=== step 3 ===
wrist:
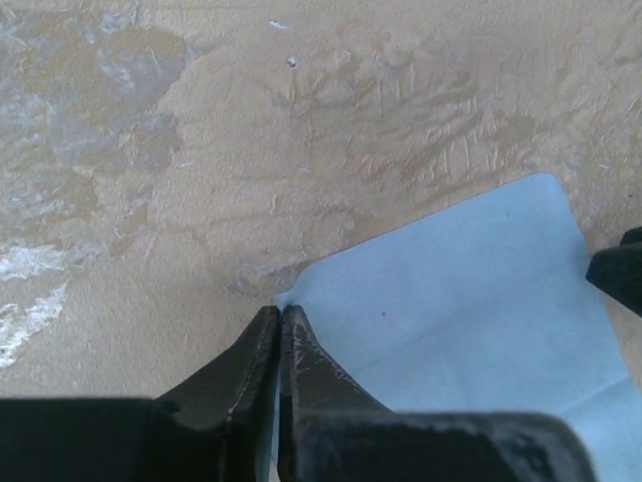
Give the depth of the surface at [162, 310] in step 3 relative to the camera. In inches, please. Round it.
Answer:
around 6 inches
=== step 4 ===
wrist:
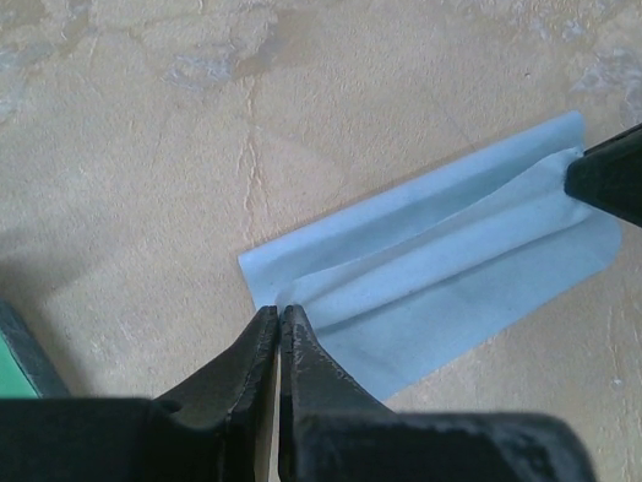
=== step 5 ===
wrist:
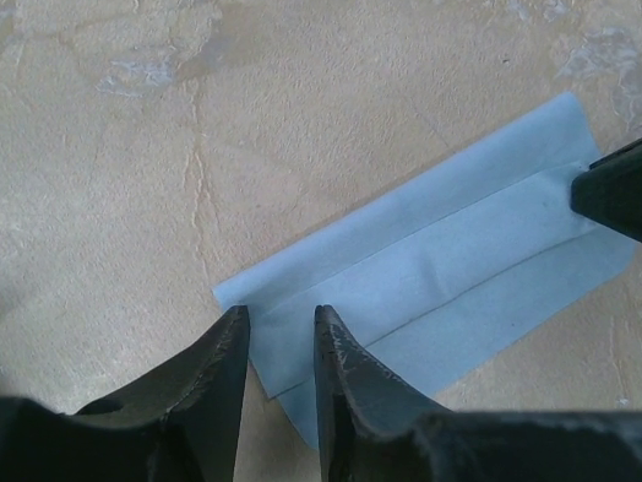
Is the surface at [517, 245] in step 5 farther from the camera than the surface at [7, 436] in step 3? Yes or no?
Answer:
yes
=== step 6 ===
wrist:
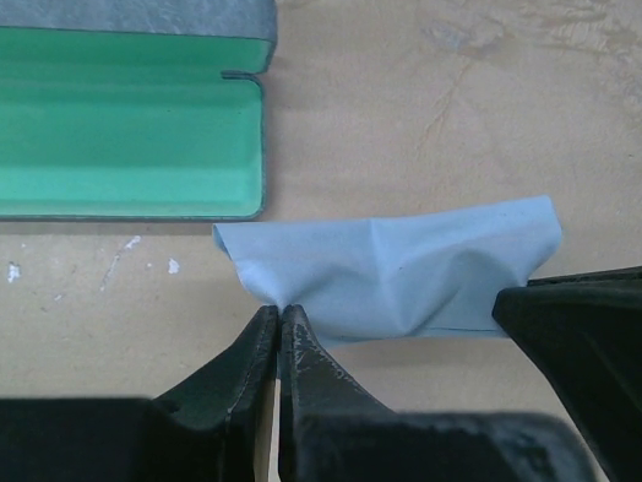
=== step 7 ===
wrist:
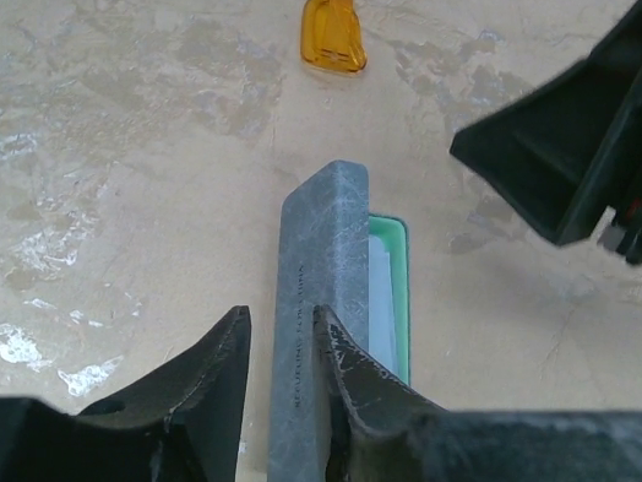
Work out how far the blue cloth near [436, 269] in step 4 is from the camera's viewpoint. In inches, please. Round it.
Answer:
around 7 inches
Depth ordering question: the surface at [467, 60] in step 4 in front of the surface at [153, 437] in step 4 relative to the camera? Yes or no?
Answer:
no
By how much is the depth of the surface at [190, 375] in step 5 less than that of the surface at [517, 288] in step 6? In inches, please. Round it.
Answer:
3 inches
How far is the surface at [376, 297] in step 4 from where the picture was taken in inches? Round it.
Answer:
around 7 inches
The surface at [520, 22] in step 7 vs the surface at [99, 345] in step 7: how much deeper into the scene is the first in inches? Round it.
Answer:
around 7 inches
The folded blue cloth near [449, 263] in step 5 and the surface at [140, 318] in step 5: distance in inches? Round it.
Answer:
around 4 inches
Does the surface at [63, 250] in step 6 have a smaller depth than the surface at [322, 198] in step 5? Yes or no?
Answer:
no
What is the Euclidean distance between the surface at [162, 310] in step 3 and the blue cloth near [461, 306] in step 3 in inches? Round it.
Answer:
around 4 inches
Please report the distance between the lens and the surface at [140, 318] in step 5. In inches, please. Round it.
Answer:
around 6 inches
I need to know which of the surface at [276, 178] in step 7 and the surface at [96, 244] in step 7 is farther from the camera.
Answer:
the surface at [276, 178] in step 7
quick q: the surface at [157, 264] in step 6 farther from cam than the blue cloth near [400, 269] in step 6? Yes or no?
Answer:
yes
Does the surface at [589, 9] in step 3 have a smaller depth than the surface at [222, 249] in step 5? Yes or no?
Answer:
no
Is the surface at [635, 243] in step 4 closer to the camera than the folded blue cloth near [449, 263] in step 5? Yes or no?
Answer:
no
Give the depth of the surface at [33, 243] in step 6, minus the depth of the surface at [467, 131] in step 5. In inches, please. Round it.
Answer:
2 inches
